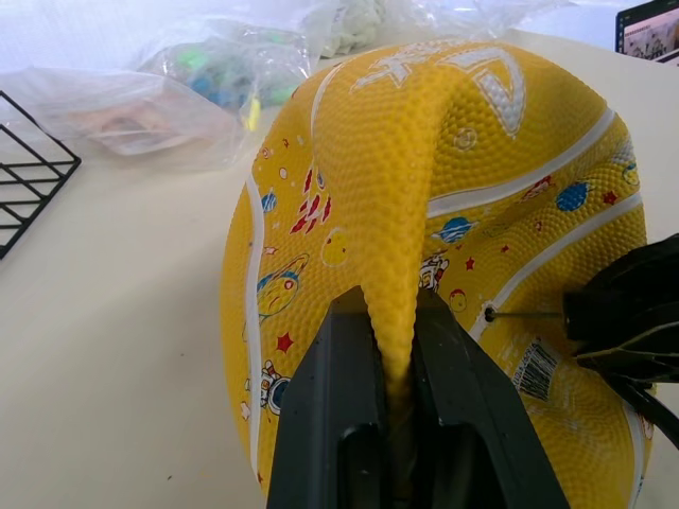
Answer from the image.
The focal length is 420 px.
Q: Which is the more faraway one, the surface at (352, 88) or the surface at (260, 47)?
(A) the surface at (260, 47) (B) the surface at (352, 88)
A: (A) the surface at (260, 47)
Q: Length of the straight line joining the surface at (352, 88) and the surface at (280, 39)?
(A) 43.0 centimeters (B) 76.5 centimeters
A: (A) 43.0 centimeters
Q: Give the depth of the surface at (280, 39) relative to the camera.
(A) 23.0 centimeters (B) 5.8 centimeters (C) 11.5 centimeters (D) 45.8 centimeters
A: (D) 45.8 centimeters
Q: ok so the surface at (249, 209) and the surface at (484, 375), which one is further away from the camera in this shot
(A) the surface at (249, 209) (B) the surface at (484, 375)
A: (A) the surface at (249, 209)
Q: From this vantage point, how far off is the surface at (349, 327)?
(A) 7.1 centimeters (B) 4.3 centimeters (C) 11.9 centimeters
A: (A) 7.1 centimeters
Q: distance from camera to the surface at (86, 80)?
(A) 30.4 centimeters (B) 9.7 centimeters (C) 5.5 centimeters (D) 17.2 centimeters
A: (A) 30.4 centimeters
Q: Distance, the surface at (260, 47) to the surface at (484, 375)?
(A) 69.3 centimeters (B) 45.6 centimeters
A: (B) 45.6 centimeters
